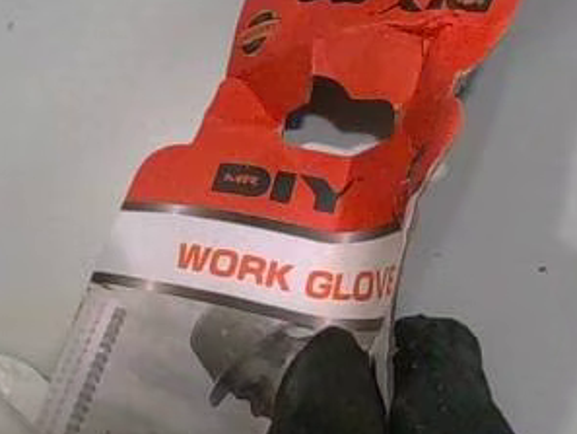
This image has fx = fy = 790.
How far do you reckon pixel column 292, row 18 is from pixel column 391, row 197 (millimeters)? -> Around 38 millimeters
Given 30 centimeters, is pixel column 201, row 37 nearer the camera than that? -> Yes
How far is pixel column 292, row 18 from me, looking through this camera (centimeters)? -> Around 13.2 centimeters
